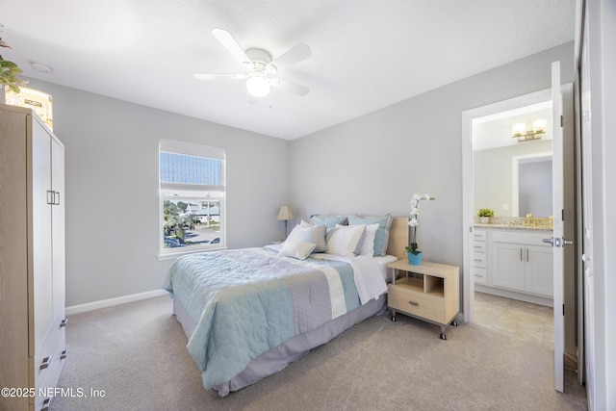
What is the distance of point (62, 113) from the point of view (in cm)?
271

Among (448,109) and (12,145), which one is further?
(448,109)

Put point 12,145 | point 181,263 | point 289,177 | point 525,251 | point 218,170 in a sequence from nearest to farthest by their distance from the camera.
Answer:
1. point 12,145
2. point 181,263
3. point 525,251
4. point 218,170
5. point 289,177

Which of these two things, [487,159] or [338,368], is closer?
[338,368]

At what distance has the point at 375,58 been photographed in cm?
219

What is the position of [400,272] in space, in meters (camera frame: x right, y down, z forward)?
(1.16, 0.84, 2.95)

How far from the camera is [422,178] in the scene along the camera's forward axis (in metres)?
2.90

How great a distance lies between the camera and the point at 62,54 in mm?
2146

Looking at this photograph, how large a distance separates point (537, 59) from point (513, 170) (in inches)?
88.5

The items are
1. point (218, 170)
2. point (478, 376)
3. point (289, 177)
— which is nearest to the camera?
point (478, 376)

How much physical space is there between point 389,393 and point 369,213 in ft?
7.33

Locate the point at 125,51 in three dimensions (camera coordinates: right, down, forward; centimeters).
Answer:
(-162, -137, 209)

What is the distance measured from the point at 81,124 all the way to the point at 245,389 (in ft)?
11.2

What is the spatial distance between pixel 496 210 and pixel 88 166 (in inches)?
235

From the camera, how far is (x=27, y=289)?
113 centimetres

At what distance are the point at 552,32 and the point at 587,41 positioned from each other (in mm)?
1290

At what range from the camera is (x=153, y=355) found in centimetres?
198

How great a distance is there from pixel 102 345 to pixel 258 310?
1.67 metres

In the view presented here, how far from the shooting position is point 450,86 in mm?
2666

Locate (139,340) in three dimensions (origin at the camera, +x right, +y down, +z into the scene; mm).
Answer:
(-1578, 1259, 2201)

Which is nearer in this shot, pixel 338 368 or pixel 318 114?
pixel 338 368

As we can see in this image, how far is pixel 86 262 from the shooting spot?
2846 mm

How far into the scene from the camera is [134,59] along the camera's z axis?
86.7 inches
